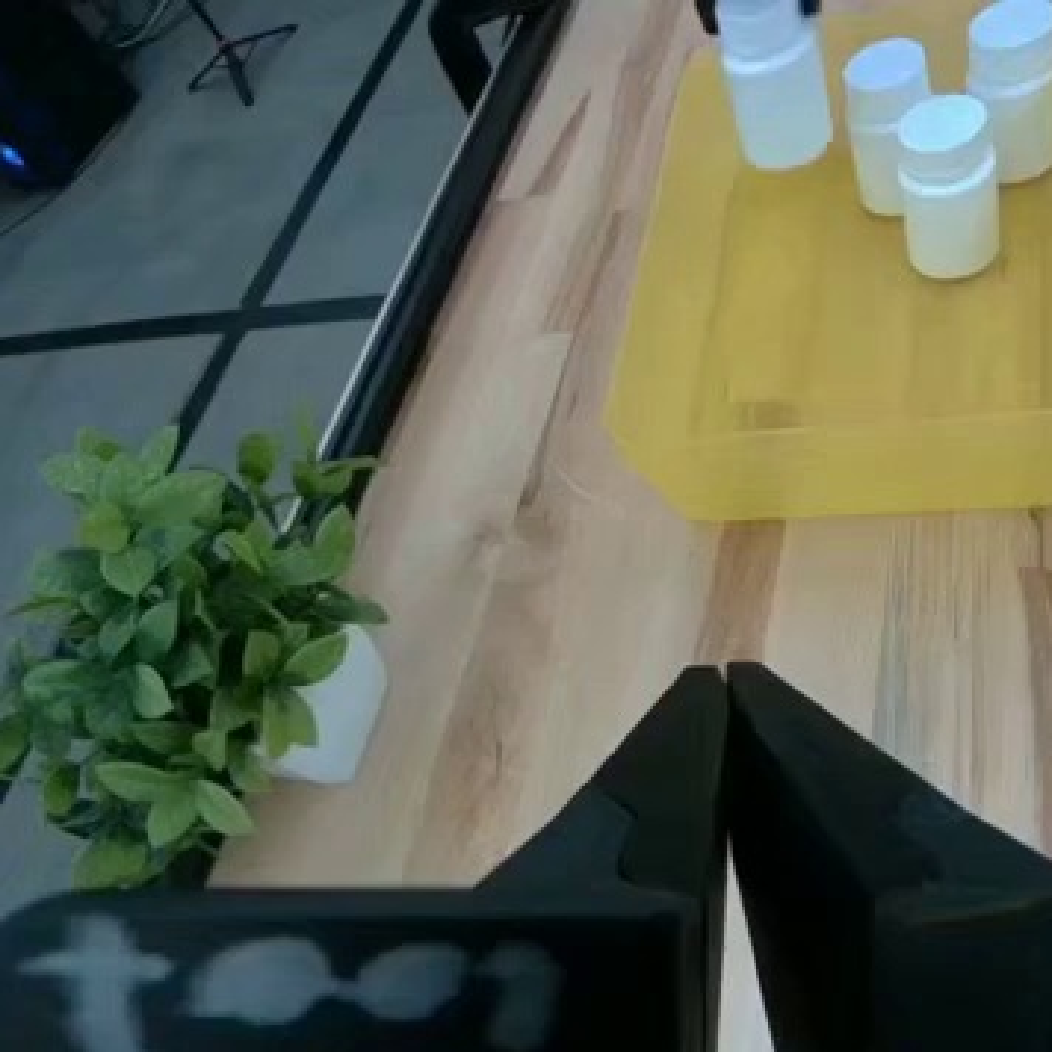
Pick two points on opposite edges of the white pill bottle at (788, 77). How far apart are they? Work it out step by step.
Physical size ≈ 4.1 cm
Endpoints: (727, 90), (823, 71)
Size in pixels = sqrt((823 - 727)^2 + (90 - 71)^2) = 98 px
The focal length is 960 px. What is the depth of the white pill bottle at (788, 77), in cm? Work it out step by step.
Depth = focal length * physical size / size in pixels = 960 * 4.1 / 98 = 40.2 cm
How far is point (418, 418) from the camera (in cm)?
51.1
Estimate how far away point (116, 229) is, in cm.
246.4
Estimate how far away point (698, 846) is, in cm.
6.3
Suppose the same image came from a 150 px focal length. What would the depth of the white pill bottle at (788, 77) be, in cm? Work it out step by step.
Depth = focal length * physical size / size in pixels = 150 * 4.1 / 98 = 6.3 cm
